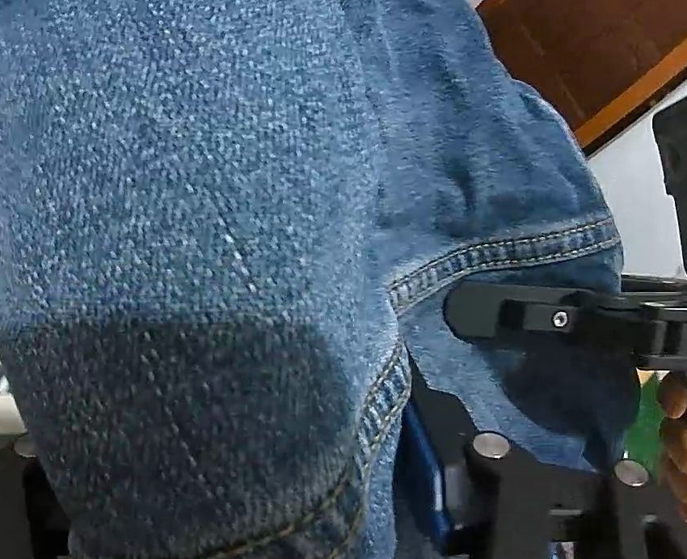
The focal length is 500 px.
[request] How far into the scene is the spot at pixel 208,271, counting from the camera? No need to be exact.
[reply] Maybe 6 cm.
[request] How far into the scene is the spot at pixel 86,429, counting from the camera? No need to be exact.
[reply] Maybe 6 cm.
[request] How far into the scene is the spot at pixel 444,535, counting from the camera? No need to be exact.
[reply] Maybe 7 cm.
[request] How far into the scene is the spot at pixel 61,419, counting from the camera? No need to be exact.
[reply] Maybe 6 cm.
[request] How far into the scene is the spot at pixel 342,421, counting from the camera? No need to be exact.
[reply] Maybe 7 cm.
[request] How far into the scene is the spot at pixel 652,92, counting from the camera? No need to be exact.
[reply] Maybe 98 cm.
